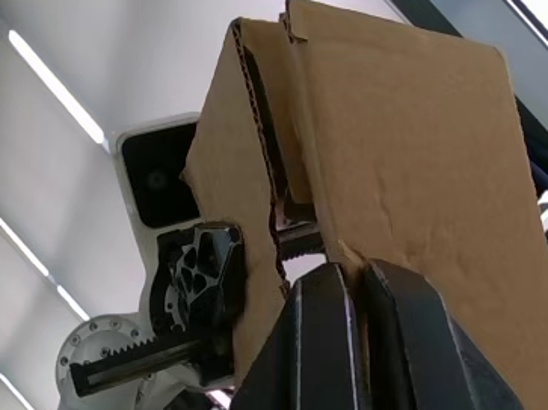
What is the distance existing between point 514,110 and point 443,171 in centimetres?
3.2

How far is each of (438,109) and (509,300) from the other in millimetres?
45

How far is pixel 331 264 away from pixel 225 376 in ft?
0.438

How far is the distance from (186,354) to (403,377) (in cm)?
14.6

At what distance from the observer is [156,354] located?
0.198 meters

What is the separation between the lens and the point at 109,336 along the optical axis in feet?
0.929

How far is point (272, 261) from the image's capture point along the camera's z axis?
0.450 ft

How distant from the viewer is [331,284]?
85 millimetres

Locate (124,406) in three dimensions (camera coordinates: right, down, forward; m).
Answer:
(-0.074, 0.100, 0.294)

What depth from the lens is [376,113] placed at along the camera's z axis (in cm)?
11.8

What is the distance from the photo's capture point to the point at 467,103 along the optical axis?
13.3 cm

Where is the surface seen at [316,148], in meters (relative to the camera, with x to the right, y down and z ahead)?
(0.008, -0.010, 0.110)

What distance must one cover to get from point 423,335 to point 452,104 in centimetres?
7.5

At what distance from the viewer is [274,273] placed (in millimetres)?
138

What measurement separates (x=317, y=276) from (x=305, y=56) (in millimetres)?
46

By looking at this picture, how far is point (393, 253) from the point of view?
112 mm

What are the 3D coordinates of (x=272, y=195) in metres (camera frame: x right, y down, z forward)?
(0.000, -0.002, 0.122)

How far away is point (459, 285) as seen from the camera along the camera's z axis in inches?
4.72
